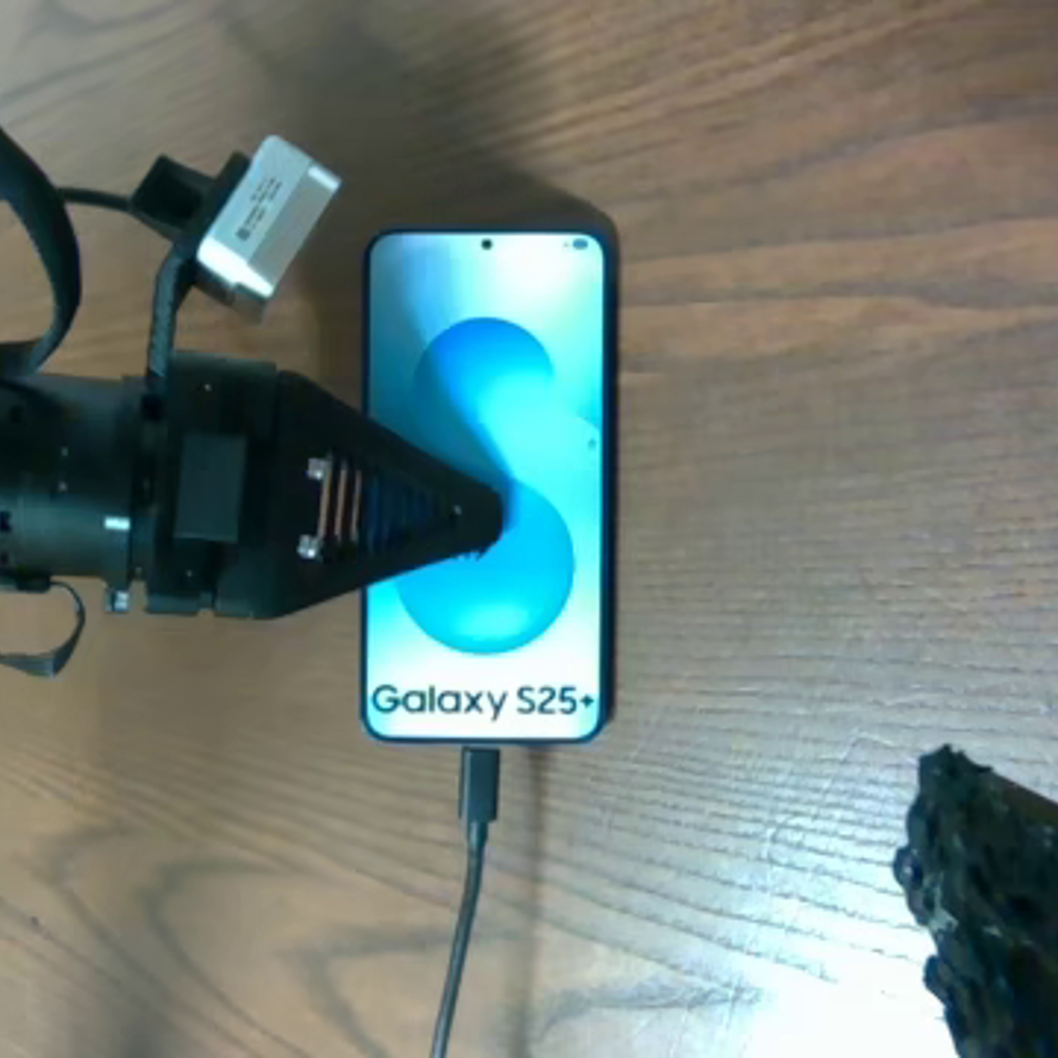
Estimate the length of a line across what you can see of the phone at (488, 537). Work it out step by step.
True size ≈ 15.8 cm
Edges: (487, 742), (491, 233)
Size in the image = √((491 − 487)² + (742 − 233)²) = 509 px
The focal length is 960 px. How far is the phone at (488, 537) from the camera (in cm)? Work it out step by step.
Distance = focal length × true size / size in the image = 960 × 15.8 / 509 = 29.8 cm
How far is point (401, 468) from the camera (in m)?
0.26
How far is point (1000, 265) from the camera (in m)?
0.23
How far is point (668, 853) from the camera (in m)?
0.28
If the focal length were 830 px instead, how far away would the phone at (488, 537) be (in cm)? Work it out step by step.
Distance = focal length × true size / size in the image = 830 × 15.8 / 509 = 25.8 cm
